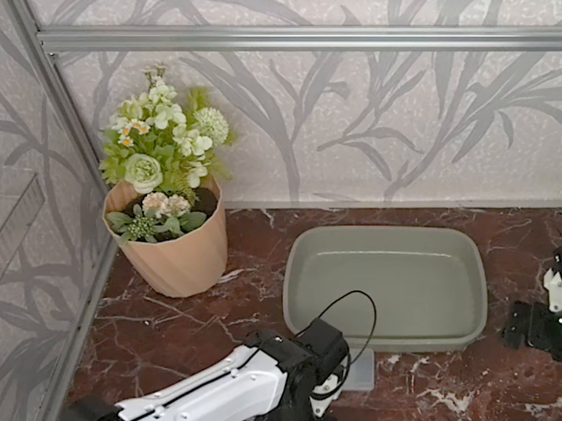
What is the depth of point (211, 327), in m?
1.05
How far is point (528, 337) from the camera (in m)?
0.78
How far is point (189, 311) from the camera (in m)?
1.07
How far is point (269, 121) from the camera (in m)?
1.11
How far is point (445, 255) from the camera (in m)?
1.14
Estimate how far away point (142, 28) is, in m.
0.96
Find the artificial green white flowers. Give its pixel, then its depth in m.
(160, 148), 0.919 m
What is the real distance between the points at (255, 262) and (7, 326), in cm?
42.8
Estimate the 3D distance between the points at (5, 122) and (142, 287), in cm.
35.8
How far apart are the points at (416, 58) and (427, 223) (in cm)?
34.3
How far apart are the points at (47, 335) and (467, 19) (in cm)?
91.4
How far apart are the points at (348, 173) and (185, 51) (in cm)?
39.3
